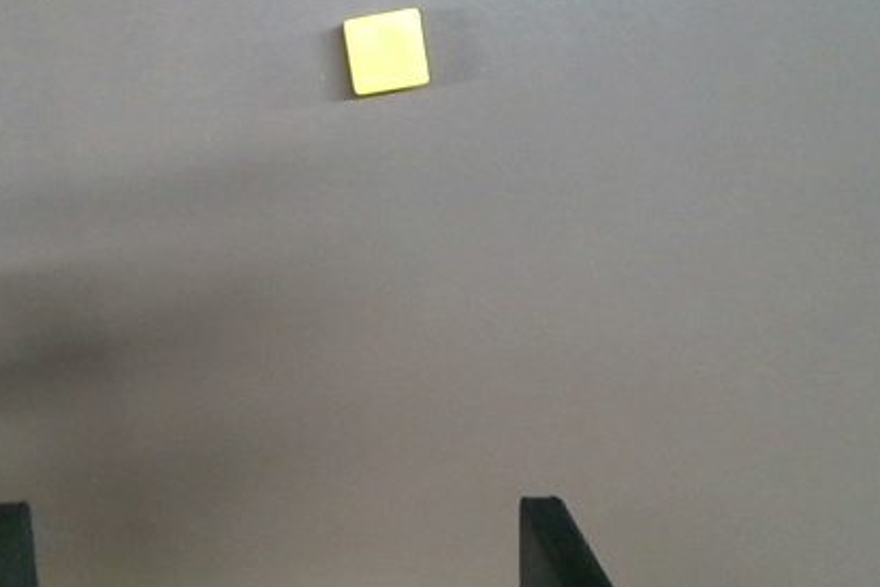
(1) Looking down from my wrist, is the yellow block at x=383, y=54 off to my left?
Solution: no
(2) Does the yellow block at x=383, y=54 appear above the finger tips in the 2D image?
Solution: Yes.
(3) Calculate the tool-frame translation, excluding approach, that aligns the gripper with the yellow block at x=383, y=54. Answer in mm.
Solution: The gripper should go 48 mm right and 118 mm up.
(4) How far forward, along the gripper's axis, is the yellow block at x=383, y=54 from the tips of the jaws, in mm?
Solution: 392 mm in the pointing direction.
